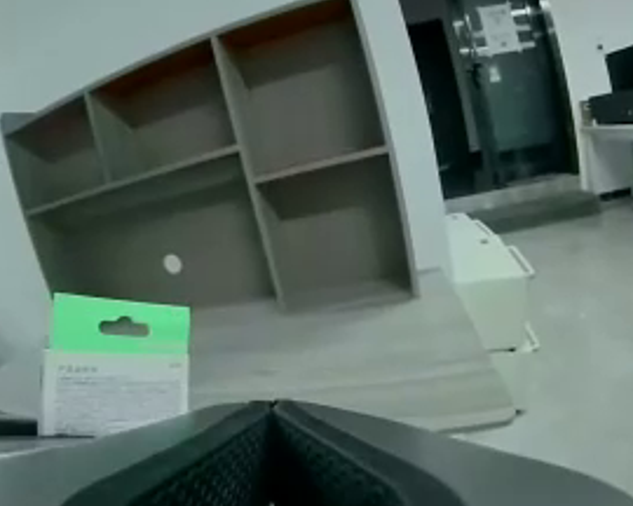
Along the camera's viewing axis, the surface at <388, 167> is 0.69 metres out.
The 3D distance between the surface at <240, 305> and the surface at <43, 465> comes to 0.75 metres.
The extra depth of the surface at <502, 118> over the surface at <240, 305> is 2.14 metres.
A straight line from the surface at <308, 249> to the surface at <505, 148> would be 3.01 metres long.
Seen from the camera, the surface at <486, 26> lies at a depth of 2.68 metres.
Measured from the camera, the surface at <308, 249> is 0.77 metres away.
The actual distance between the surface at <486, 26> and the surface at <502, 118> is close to 0.84 metres.
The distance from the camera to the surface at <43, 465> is 0.06 metres.
